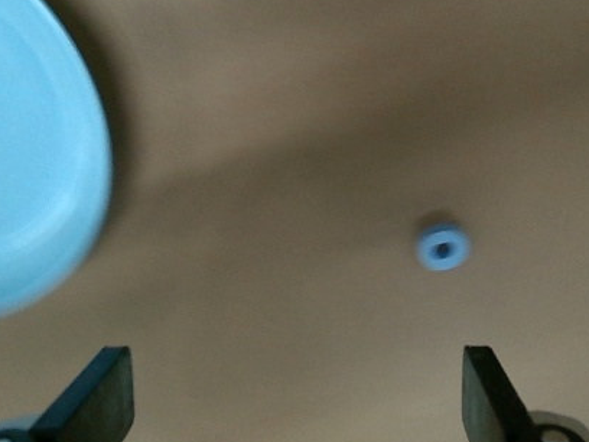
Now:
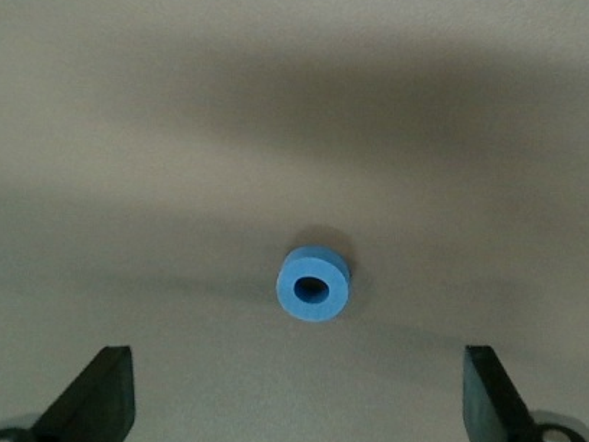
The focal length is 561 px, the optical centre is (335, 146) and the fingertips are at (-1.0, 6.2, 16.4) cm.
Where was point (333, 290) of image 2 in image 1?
[458, 246]
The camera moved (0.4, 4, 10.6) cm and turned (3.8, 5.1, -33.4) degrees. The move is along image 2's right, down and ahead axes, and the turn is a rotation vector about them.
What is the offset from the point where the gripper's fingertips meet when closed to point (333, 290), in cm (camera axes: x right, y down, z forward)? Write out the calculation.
In image 1: (458, 246)
Lens distortion: too large to triangulate
Estimated depth ≈ 18.6 cm
Right of the camera = (x − centre x) × depth / focal length = (333 − 335) × 18.6 / 561 = -0.1 cm
Down from the camera = (y − centre y) × depth / focal length = (290 − 146) × 18.6 / 561 = 4.8 cm
From the fingertips = (right, down, depth) − fingertips = (-0.1, 4.8, 18.6) − (-1.0, 6.2, 16.4) = (0.9, -1.4, 2.2) cm
Between the fingers? no
